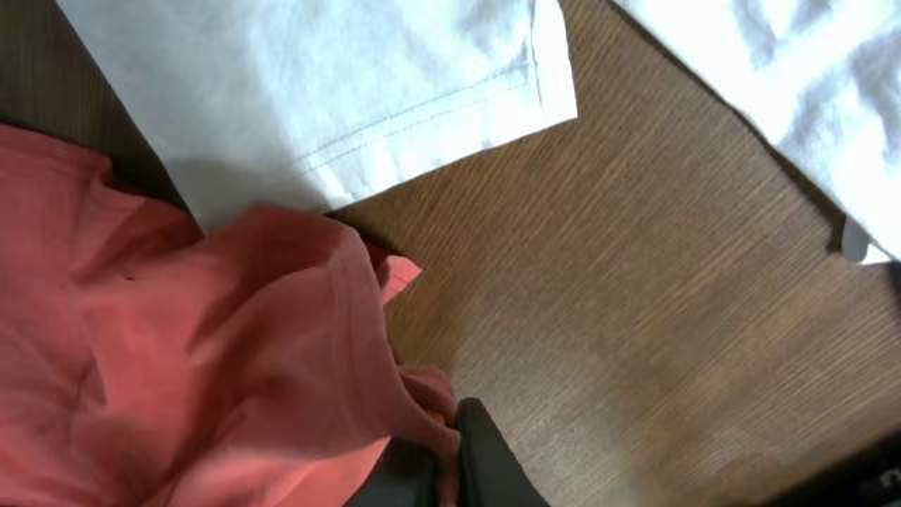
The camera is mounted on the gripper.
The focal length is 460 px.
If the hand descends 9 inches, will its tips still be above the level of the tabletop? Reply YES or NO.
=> NO.
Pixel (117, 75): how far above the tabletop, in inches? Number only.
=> 0.0
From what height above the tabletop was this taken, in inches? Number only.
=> 6.8
